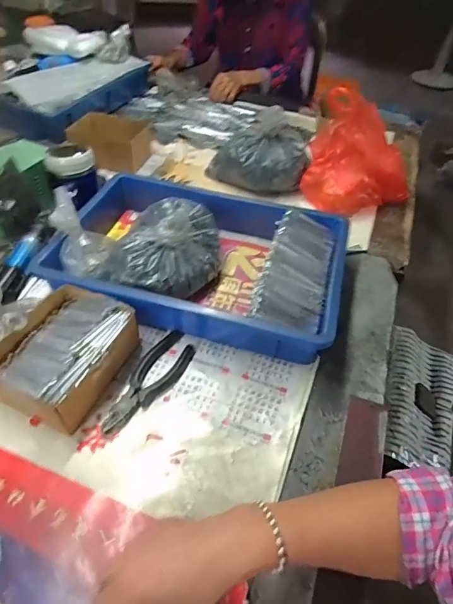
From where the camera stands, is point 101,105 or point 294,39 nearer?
point 101,105

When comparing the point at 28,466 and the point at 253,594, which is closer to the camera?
the point at 253,594

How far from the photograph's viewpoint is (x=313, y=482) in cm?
46.0

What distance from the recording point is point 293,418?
503 mm

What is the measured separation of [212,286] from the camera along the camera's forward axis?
2.152 feet

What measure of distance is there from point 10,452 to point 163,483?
182mm

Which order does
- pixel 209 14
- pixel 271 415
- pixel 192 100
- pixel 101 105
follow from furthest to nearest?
1. pixel 209 14
2. pixel 192 100
3. pixel 101 105
4. pixel 271 415

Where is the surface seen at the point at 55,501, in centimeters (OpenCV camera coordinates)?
(-18.5, 21.5, 43.5)

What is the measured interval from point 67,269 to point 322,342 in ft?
1.25

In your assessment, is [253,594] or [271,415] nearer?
[253,594]

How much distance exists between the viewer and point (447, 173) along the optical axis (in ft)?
7.32

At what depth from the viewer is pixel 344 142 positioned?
0.75 meters

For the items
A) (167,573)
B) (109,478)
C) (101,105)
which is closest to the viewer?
(167,573)

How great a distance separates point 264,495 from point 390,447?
27.82 inches

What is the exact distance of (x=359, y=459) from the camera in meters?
0.47

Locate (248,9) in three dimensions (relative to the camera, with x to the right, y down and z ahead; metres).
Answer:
(0.063, -0.842, 1.158)

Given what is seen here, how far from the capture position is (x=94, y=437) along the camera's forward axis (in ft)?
1.59

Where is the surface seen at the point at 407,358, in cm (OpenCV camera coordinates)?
(54.9, 17.2, 122.4)

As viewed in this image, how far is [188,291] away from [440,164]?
7.015 feet

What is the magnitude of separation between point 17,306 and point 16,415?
17.3 centimetres

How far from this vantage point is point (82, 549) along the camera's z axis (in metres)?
0.40

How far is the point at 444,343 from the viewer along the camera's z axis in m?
1.40

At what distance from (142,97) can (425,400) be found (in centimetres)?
115.7
